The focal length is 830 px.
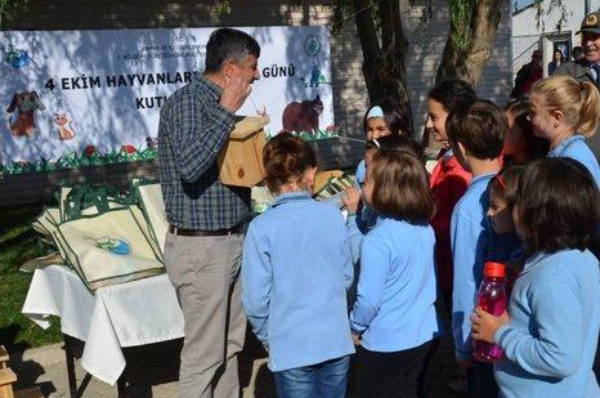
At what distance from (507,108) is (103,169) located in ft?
31.6

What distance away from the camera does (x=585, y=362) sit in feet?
8.42

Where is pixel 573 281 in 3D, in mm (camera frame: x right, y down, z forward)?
(814, 245, 2445)

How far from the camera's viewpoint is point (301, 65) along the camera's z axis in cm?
672

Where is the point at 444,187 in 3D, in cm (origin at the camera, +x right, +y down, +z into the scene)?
(71, -6, 404)

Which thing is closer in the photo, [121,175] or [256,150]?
[256,150]

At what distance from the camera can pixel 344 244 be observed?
3353 millimetres

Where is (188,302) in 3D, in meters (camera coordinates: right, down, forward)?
(-0.53, 0.49, 3.99)

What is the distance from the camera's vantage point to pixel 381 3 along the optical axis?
8.24 meters

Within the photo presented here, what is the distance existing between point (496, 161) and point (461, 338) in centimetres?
77

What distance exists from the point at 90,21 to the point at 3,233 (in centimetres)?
399

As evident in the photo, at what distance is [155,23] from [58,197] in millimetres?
8644

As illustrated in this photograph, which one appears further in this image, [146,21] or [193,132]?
[146,21]

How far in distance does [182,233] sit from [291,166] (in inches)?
36.8

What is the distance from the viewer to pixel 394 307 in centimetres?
337

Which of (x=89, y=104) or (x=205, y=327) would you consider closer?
(x=205, y=327)

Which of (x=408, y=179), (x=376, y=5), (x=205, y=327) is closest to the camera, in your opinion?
(x=408, y=179)

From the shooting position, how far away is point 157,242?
467 cm

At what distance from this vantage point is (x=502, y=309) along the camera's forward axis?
2.72 meters

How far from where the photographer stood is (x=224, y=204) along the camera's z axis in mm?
3943

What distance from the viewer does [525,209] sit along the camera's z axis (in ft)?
8.32

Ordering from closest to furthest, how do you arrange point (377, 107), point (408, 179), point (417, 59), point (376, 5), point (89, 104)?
point (408, 179) → point (377, 107) → point (89, 104) → point (376, 5) → point (417, 59)

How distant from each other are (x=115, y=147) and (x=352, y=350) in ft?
10.9
